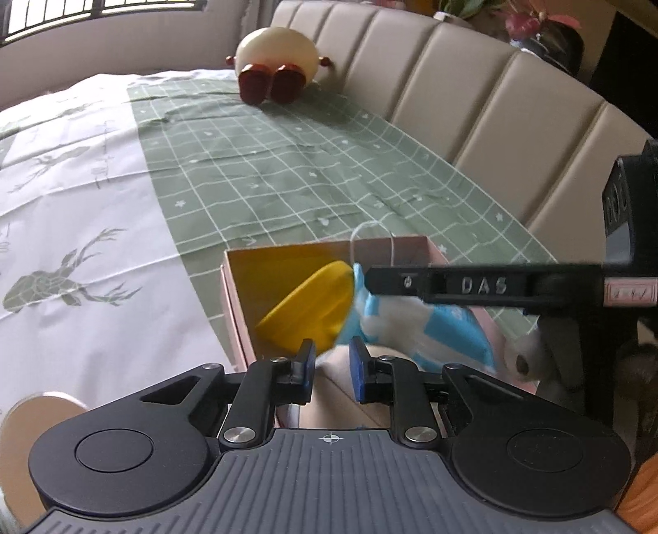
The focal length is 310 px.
Tell me which of the surface at x=454, y=498 and the surface at x=531, y=47 is more distant from the lens.
[a] the surface at x=454, y=498
[b] the surface at x=531, y=47
[b] the surface at x=531, y=47
i need the depth for the surface at x=441, y=273
[a] 4.0 centimeters
[b] 13.4 centimeters
[c] 7.3 centimeters
[d] 2.2 centimeters
[b] 13.4 centimeters
Work out whether the surface at x=96, y=349 or the surface at x=395, y=106 is the more distant one.
[a] the surface at x=395, y=106
[b] the surface at x=96, y=349
[a] the surface at x=395, y=106
